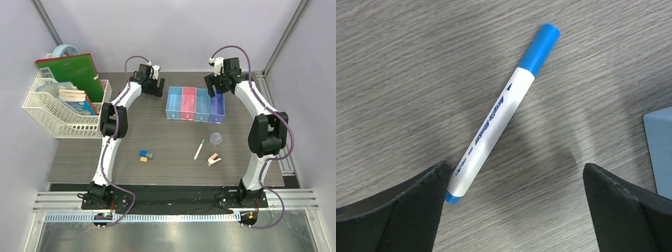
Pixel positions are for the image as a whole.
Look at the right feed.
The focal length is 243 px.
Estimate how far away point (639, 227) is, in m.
0.082
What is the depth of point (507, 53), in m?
0.147
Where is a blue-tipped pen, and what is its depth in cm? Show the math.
Location: (498, 116)
Opposite edges: (448, 201), (554, 25)
Size in the image = √((554 - 448)² + (201 - 25)²) = 205 px
True size ≈ 12.4 cm
Depth = focal length · true size / size in the image = 243 · 12.4 / 205 = 14.7 cm
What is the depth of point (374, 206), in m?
0.079
